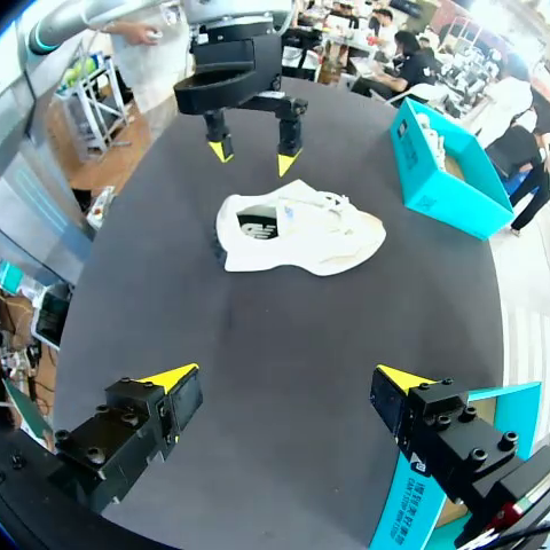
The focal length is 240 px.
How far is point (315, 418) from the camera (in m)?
0.326
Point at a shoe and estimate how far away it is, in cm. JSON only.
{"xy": [300, 235], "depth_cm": 31.7}
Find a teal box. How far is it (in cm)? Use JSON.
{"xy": [449, 160], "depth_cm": 62.0}
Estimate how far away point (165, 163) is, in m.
0.457
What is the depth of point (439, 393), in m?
0.066
